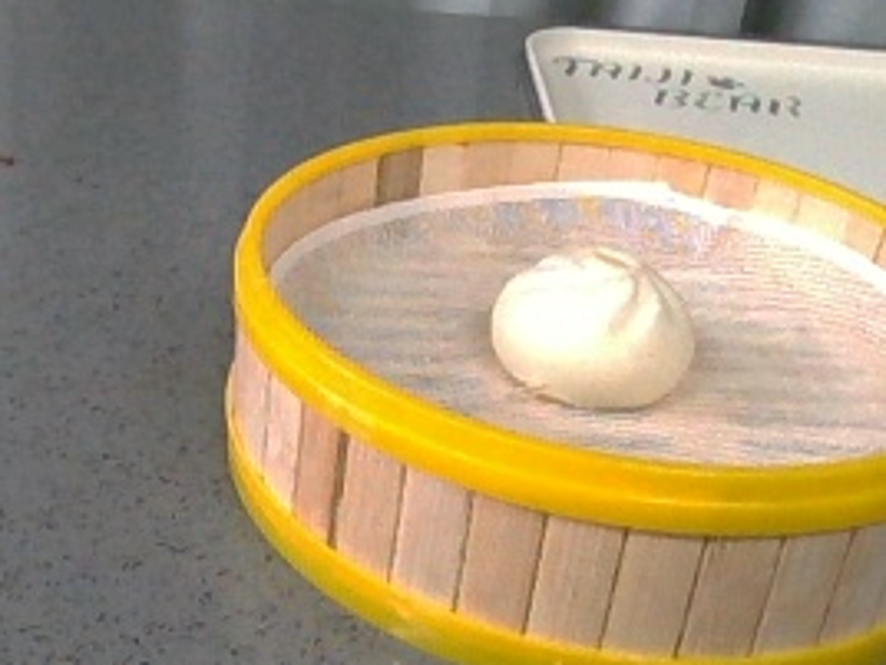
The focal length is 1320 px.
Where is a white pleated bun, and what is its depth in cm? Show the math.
Pixel: (593, 322)
Endpoints: (490, 330), (692, 330)
Apparent size = 692 - 490 = 202 px
Actual size ~ 5.6 cm
Distance = focal length * actual size / apparent size = 1320 * 5.6 / 202 = 36.6 cm
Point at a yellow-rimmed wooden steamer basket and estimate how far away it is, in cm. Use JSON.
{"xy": [619, 564], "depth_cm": 29.5}
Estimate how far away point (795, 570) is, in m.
0.297
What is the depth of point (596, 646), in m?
0.307
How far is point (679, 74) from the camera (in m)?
0.747
